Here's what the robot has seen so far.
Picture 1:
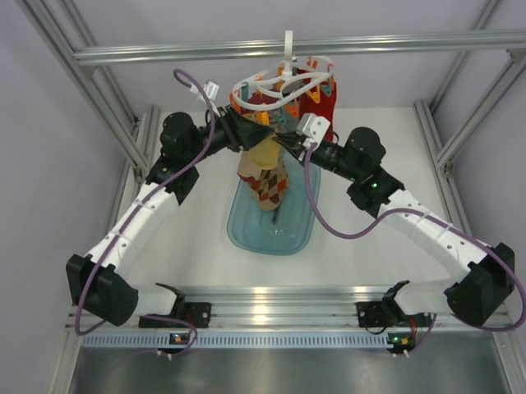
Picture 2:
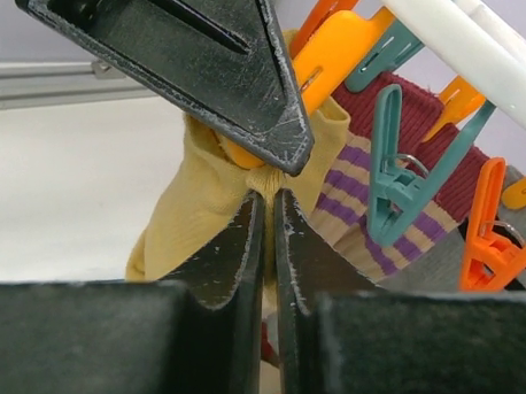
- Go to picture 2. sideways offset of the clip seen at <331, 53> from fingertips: Right: 20 mm.
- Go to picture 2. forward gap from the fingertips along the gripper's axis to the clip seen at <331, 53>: 41 mm.
